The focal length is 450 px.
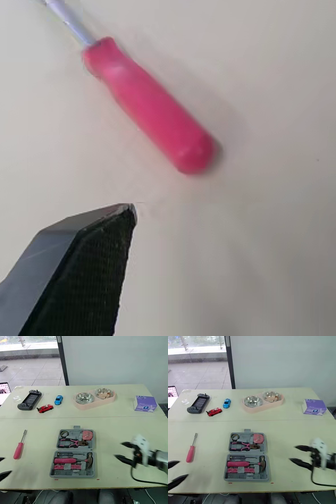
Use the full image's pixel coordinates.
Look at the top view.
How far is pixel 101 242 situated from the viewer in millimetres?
83

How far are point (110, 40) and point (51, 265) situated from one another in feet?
0.561

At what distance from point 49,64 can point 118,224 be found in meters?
0.165

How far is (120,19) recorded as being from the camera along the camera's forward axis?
0.247m

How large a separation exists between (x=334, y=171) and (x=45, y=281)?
0.159 meters

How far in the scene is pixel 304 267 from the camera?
17.6 centimetres

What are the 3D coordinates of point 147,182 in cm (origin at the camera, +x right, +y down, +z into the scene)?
(-0.8, 0.6, 20.2)

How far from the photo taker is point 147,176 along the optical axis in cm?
20.3

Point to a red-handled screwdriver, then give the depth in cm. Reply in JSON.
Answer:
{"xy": [146, 103], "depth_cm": 20.2}

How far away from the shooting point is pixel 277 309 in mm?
169

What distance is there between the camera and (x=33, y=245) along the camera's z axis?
0.247 feet

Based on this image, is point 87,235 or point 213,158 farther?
point 213,158

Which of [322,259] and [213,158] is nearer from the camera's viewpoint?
[322,259]

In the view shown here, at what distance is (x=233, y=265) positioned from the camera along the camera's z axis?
0.589ft

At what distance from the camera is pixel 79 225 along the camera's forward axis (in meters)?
0.081

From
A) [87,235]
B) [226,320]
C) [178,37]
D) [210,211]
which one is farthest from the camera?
[178,37]

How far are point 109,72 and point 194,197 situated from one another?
0.233 feet

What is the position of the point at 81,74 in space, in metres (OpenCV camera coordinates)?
(-0.041, -0.046, 0.232)
